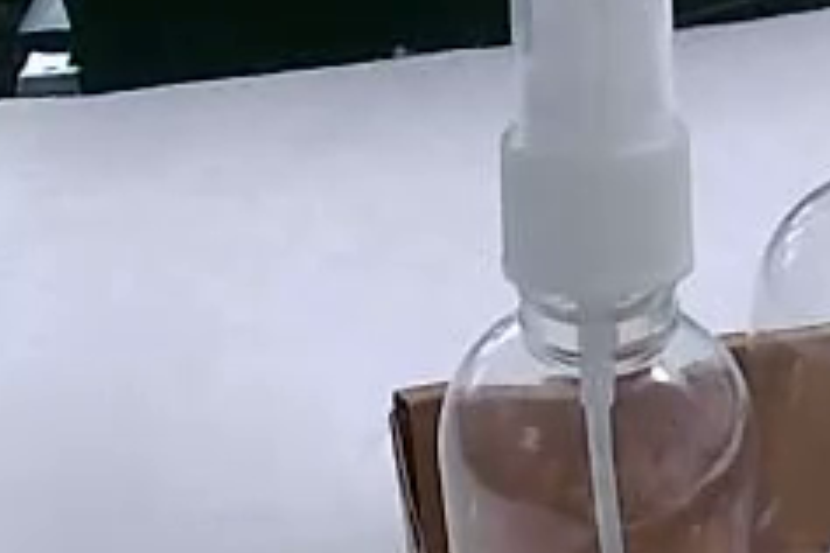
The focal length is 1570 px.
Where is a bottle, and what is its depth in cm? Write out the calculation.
Pixel: (600, 414)
Opposite edges: (443, 406), (743, 386)
Size in pixels = √((743 − 443)² + (406 − 386)²) = 301 px
True size ≈ 4.1 cm
Depth = focal length × true size / size in pixels = 1570 × 4.1 / 301 = 21.4 cm
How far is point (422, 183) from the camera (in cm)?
43.6
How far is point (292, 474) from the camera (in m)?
0.348
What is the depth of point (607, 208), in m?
0.187
